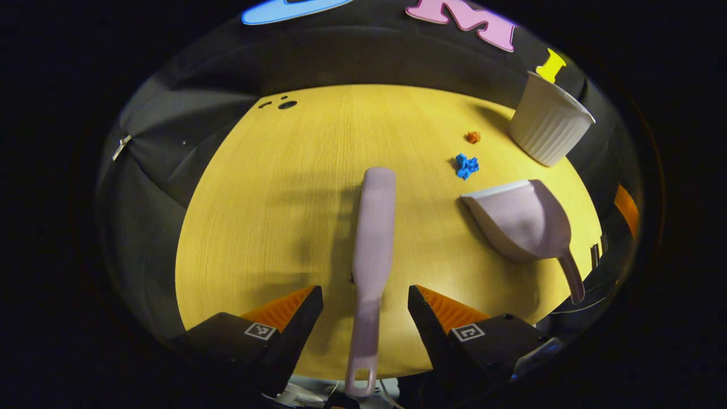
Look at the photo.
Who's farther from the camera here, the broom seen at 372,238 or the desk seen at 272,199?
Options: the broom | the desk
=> the desk
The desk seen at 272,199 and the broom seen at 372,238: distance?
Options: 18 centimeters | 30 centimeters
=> 18 centimeters
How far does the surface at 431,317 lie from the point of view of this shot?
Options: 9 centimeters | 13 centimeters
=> 9 centimeters
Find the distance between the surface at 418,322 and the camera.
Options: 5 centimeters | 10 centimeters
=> 10 centimeters
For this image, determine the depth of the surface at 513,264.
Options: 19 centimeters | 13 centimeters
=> 19 centimeters
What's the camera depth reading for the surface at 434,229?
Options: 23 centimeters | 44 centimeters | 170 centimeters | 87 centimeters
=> 23 centimeters
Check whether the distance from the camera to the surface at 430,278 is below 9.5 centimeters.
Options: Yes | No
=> No
